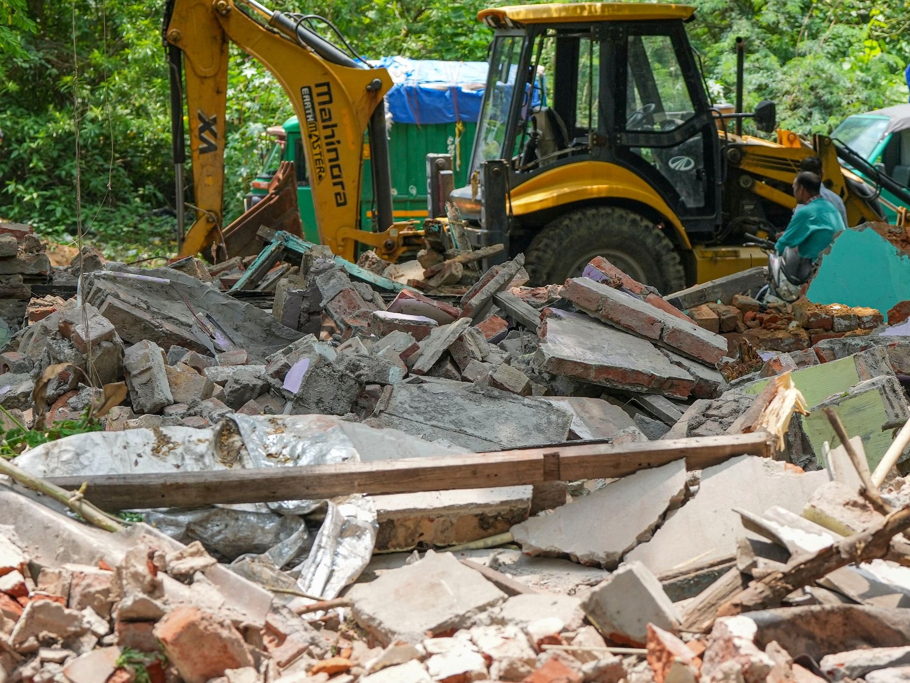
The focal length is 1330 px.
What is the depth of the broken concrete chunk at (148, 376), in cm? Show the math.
Opposite edges: (139, 341), (154, 413)
Real size ~ 38.1 cm
Apparent size = sqrt((154 - 139)**2 + (413 - 341)**2) = 74 px
Depth = focal length * real size / apparent size = 1330 * 38.1 / 74 = 684.8 cm
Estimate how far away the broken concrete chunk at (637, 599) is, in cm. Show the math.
Opposite edges: (622, 566), (674, 631)
Real size ~ 25.9 cm
Apparent size = sqrt((674 - 622)**2 + (631 - 566)**2) = 83 px
Depth = focal length * real size / apparent size = 1330 * 25.9 / 83 = 415.0 cm
